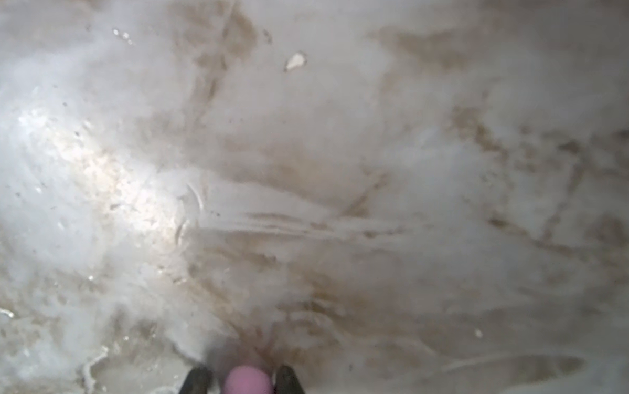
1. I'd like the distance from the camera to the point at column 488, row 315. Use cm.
9.7
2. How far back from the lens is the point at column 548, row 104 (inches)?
3.2
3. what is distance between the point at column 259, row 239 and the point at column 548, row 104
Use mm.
65
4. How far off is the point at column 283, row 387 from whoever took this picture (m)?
0.085
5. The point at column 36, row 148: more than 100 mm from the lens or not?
nope
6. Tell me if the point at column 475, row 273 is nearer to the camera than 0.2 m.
yep
